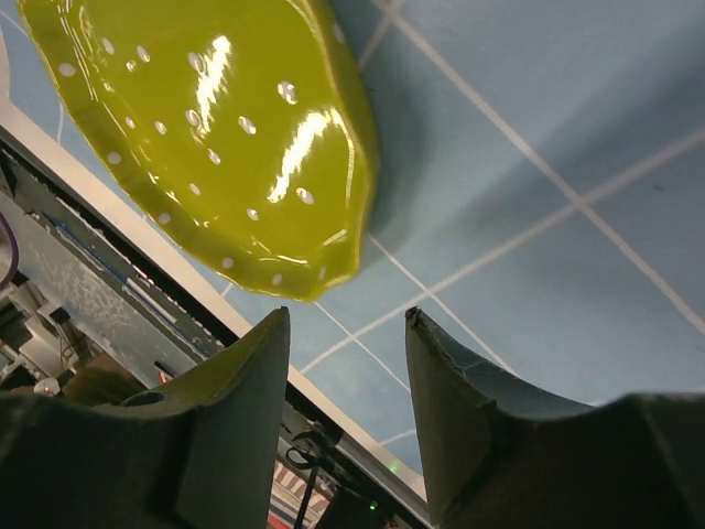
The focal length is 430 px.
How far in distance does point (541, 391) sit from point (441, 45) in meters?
0.100

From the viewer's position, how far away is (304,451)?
0.496 m

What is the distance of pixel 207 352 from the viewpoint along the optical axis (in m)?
0.468

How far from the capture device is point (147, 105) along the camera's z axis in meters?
0.214

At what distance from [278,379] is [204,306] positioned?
0.300m

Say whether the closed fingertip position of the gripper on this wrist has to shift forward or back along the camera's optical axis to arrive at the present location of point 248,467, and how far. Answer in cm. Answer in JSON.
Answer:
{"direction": "back", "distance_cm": 6.5}

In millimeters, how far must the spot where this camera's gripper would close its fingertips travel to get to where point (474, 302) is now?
66

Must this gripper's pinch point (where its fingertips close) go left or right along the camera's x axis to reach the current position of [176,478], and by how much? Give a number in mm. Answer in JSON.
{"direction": "left", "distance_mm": 22}

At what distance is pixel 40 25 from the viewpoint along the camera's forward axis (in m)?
0.202

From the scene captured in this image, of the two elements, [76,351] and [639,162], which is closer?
[639,162]

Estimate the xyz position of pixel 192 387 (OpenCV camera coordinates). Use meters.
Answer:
(-0.030, 0.023, 0.081)

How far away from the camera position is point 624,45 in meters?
0.101

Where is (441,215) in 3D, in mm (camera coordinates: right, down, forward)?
(34, -20, 167)

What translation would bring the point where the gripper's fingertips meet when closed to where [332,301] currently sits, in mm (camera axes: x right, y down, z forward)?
(-10, 4, 102)

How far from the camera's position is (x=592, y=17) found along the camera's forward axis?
0.333 ft

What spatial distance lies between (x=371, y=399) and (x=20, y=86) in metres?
0.335

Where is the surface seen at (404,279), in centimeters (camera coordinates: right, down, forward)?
(2.5, 0.6, 20.3)

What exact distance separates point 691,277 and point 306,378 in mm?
279

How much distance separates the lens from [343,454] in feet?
1.433

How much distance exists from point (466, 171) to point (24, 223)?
1.974 ft

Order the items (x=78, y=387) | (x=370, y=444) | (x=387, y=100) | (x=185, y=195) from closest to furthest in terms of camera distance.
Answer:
1. (x=387, y=100)
2. (x=185, y=195)
3. (x=370, y=444)
4. (x=78, y=387)

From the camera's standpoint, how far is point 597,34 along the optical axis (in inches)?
4.06

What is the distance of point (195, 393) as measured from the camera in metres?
0.077

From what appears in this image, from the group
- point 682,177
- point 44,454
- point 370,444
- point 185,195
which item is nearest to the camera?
point 44,454

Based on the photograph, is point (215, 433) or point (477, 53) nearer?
point (215, 433)

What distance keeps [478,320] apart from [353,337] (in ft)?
0.312

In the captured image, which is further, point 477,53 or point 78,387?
point 78,387
